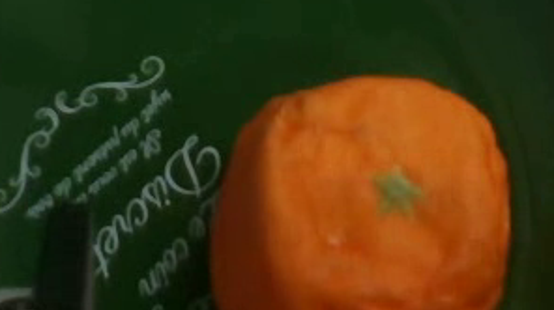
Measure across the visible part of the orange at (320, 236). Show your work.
Real size ≈ 5.9 cm
Edge pixels: (211, 232), (509, 245)
Apparent size = √((509 − 211)² + (245 − 232)²) = 298 px
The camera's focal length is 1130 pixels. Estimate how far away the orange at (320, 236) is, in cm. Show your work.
Distance = focal length × real size / apparent size = 1130 × 5.9 / 298 = 22.4 cm
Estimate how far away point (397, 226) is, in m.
0.204
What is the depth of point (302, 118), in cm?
21.6
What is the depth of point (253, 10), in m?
0.271
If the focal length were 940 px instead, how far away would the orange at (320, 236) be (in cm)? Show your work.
Distance = focal length × real size / apparent size = 940 × 5.9 / 298 = 18.6 cm
